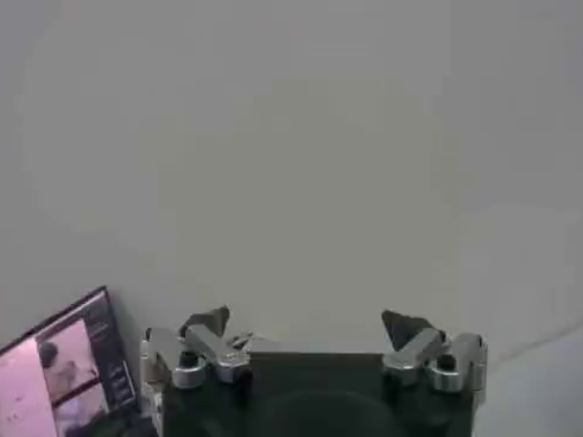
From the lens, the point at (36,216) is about 78.9 cm away.
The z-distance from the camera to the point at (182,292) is 74.7 cm.
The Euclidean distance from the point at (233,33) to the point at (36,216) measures 54.1 cm.
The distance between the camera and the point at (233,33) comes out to 64.6 cm.
